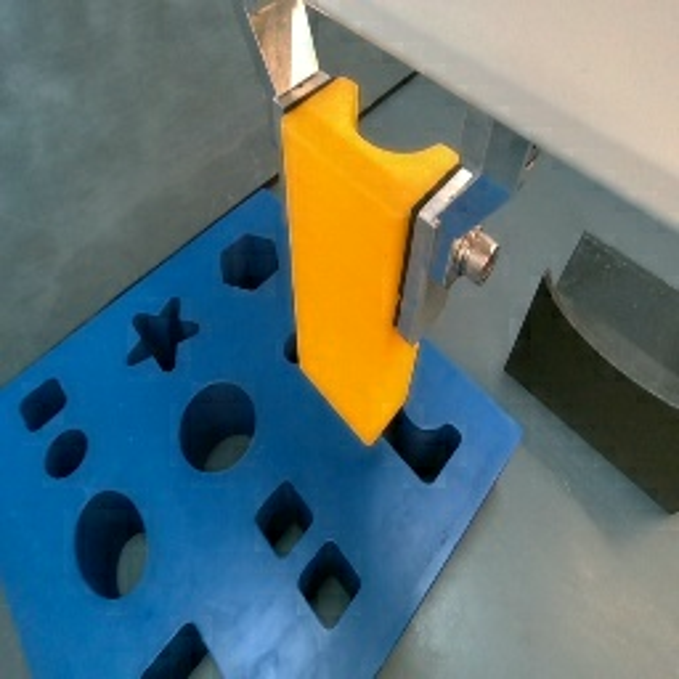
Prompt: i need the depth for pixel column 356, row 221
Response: Maybe 11.9 centimetres.

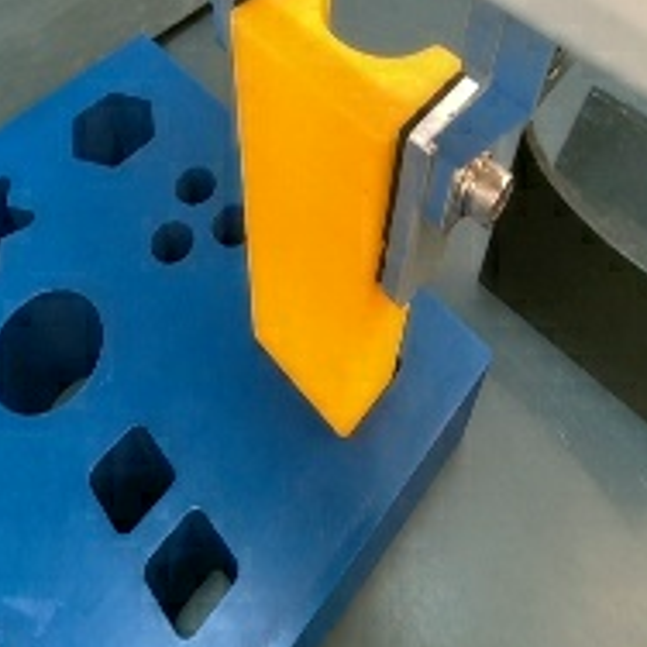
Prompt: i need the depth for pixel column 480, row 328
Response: Maybe 27.3 centimetres.

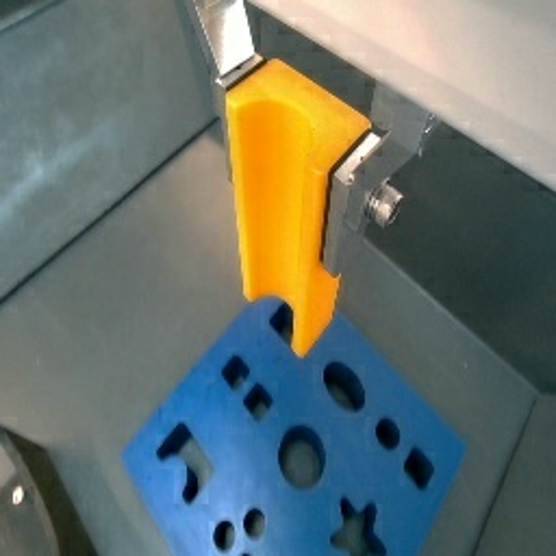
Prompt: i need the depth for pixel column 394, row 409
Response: Maybe 32.7 centimetres.

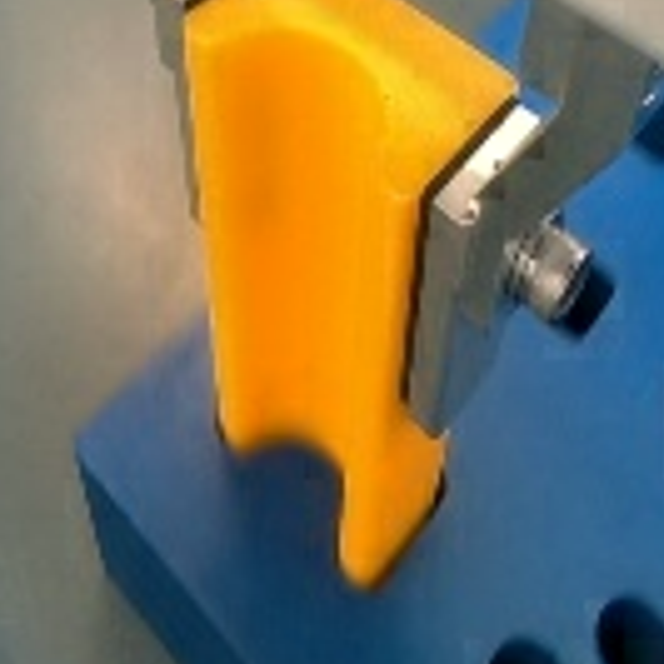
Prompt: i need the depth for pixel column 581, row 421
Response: Maybe 19.9 centimetres.

